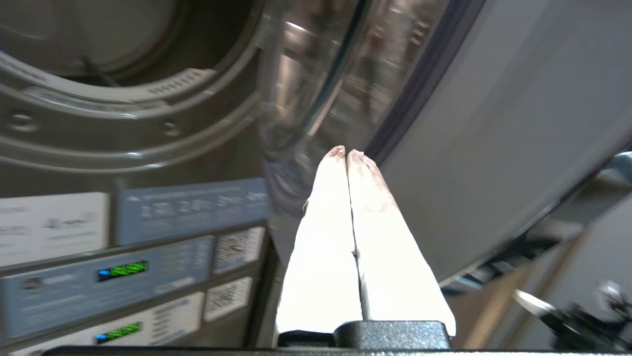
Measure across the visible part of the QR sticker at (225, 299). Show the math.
Physical size ~ 11.0 cm
Endpoints: (205, 306), (250, 291)
Size in pixels = sqrt((250 - 205)**2 + (306 - 291)**2) = 47 px
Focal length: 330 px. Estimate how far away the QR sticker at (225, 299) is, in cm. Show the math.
Depth = focal length * physical size / size in pixels = 330 * 11.0 / 47 = 77.2 cm
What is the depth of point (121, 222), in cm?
47.0
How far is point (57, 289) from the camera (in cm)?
44.8
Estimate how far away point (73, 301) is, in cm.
47.0
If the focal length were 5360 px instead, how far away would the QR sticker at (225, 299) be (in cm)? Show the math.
Depth = focal length * physical size / size in pixels = 5360 * 11.0 / 47 = 1254.5 cm
